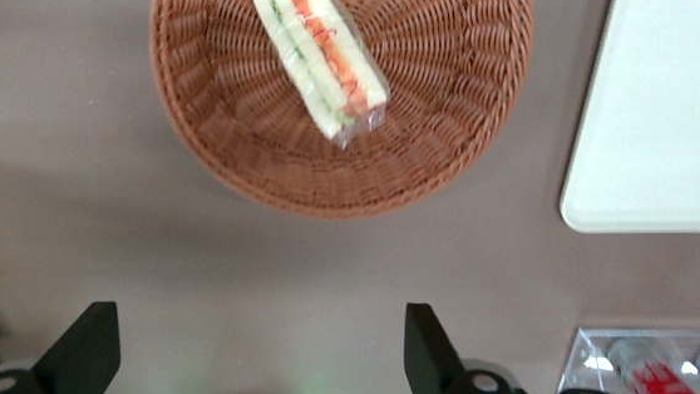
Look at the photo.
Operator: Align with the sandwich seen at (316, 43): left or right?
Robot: right
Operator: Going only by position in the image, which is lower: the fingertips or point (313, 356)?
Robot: point (313, 356)
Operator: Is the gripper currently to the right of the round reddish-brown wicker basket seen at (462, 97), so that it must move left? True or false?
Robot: false
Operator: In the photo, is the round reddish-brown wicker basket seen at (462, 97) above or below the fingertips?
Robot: above
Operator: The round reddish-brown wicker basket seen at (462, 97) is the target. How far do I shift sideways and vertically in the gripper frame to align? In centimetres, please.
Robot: right 15.3 cm, up 5.7 cm
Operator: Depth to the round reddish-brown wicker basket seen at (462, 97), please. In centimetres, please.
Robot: 42.1 cm
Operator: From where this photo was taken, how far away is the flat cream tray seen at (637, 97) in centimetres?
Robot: 44.6 cm
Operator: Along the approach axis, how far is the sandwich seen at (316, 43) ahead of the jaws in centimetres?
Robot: 18.7 cm
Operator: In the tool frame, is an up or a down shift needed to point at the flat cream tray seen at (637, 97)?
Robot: up
